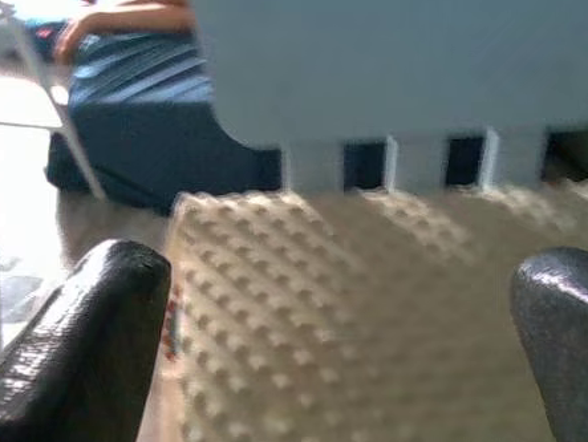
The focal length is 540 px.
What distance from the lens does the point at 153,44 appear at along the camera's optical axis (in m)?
1.029

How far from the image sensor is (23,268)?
93.7cm

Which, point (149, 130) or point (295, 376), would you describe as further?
point (149, 130)

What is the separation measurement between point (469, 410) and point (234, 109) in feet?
0.841

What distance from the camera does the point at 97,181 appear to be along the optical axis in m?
1.002

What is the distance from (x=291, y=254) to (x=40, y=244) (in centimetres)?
75.3

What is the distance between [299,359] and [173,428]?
0.278ft

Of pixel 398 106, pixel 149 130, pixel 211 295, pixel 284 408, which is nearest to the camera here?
pixel 284 408

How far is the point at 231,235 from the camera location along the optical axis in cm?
38.4

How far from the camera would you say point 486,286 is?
0.360 metres

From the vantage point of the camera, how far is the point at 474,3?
0.383 metres

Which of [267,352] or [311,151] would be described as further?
[311,151]

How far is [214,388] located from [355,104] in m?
0.229

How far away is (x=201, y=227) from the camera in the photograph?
389 mm

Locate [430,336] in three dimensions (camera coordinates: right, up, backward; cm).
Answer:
(8.6, -7.3, -33.2)

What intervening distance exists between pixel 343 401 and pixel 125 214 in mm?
812

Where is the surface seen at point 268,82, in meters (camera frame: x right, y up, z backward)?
(-0.018, 0.098, -0.389)

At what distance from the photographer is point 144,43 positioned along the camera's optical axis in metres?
1.033

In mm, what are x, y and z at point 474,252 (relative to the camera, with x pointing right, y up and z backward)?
(129, -23, -380)

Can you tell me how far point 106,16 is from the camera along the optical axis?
106.4cm

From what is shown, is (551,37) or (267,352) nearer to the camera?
(267,352)

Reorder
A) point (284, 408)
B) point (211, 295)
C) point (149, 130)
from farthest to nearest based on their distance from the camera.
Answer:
point (149, 130), point (211, 295), point (284, 408)

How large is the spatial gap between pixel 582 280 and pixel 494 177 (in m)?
0.409
